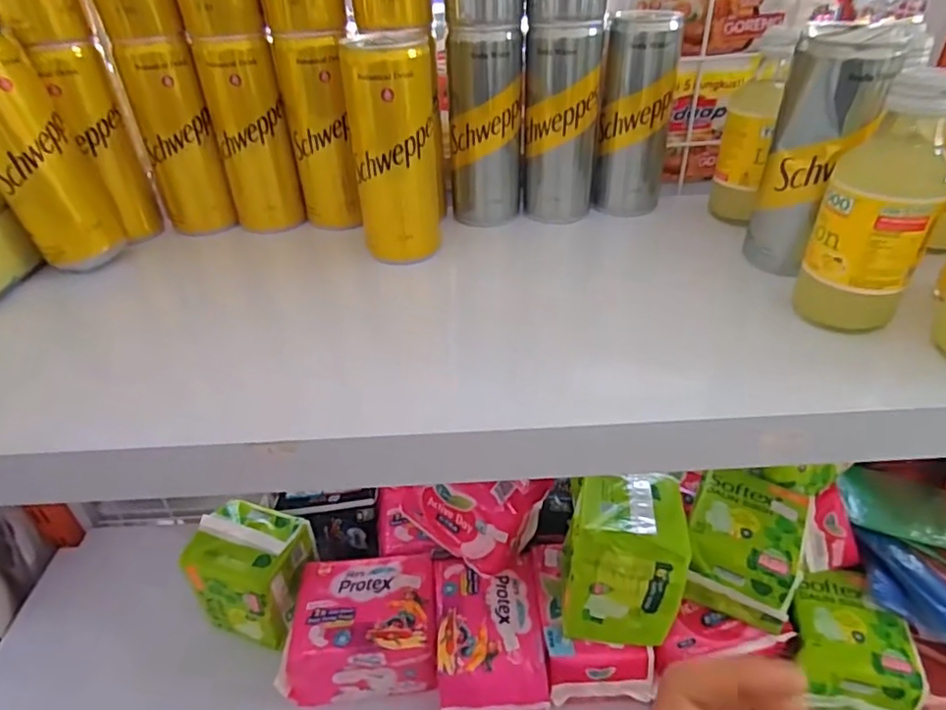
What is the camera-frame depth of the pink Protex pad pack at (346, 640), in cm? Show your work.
Opposite edges: (282, 652), (435, 652)
Real span parallel to the image plane ≈ 14.5 cm
Apparent span = 435 - 282 = 153 px
Focal length ≈ 590 px
Depth = focal length · real span / apparent span = 590 · 14.5 / 153 = 55.9 cm
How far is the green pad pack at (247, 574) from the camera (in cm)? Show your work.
Opposite edges: (266, 507), (220, 629)
Real span parallel to the image plane ≈ 13.0 cm
Apparent span = √((266 - 220)² + (629 - 507)²) = 130 px
Depth = focal length · real span / apparent span = 590 · 13.0 / 130 = 59.0 cm
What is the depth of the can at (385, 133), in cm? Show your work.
Opposite edges: (384, 31), (405, 263)
Real span parallel to the image plane ≈ 15.0 cm
Apparent span = √((405 - 384)² + (263 - 31)²) = 233 px
Depth = focal length · real span / apparent span = 590 · 15.0 / 233 = 38.0 cm
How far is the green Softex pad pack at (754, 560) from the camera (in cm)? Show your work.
Opposite edges: (748, 470), (748, 623)
Real span parallel to the image plane ≈ 13.5 cm
Apparent span = 623 - 470 = 153 px
Depth = focal length · real span / apparent span = 590 · 13.5 / 153 = 52.1 cm
